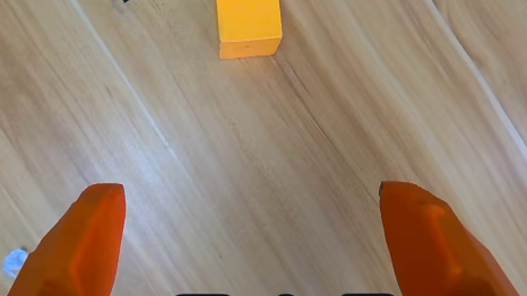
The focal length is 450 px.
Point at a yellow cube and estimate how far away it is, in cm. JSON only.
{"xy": [248, 2], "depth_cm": 27.4}
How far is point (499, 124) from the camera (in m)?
0.323
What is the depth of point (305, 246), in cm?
31.6
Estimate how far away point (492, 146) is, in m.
0.323
